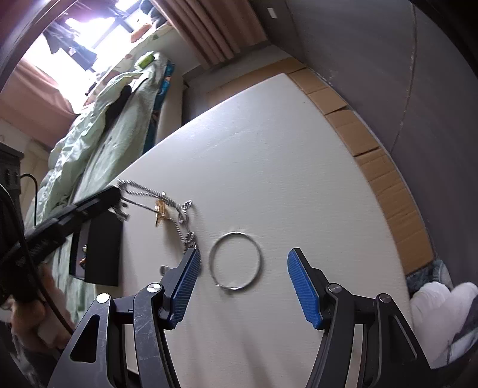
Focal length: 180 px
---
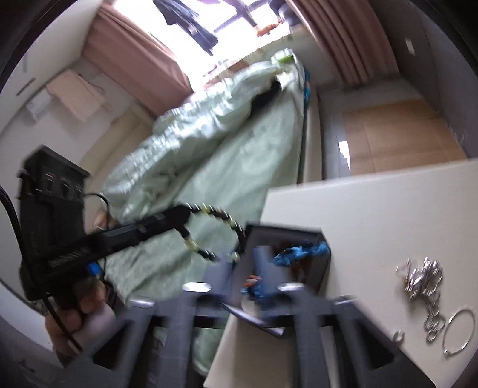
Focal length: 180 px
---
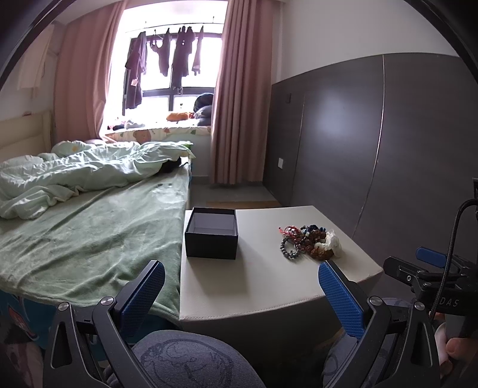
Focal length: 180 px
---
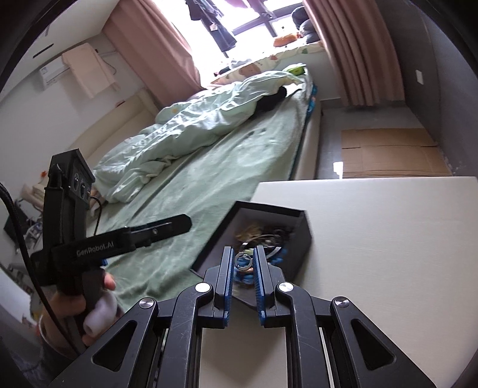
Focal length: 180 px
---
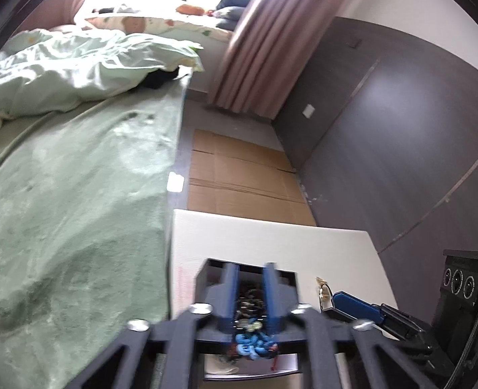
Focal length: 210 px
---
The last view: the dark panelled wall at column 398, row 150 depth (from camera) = 657 millimeters
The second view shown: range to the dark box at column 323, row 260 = 180 millimeters
